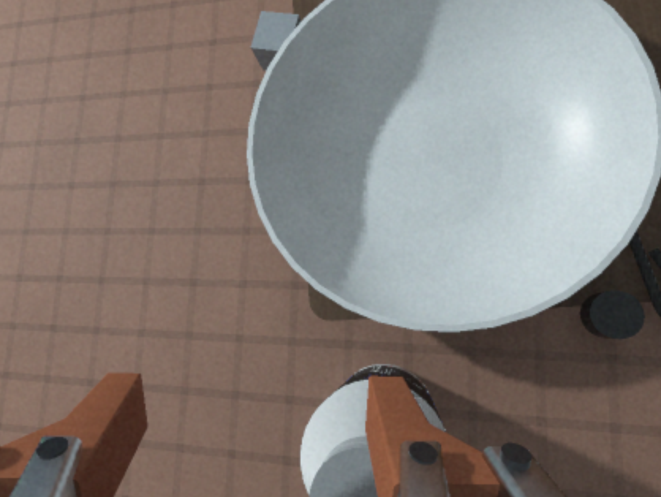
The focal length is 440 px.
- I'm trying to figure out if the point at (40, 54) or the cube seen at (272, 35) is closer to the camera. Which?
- The cube seen at (272, 35)
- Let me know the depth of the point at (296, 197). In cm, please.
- Roughly 25.3 cm
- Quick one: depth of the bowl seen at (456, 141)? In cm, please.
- Roughly 26.2 cm
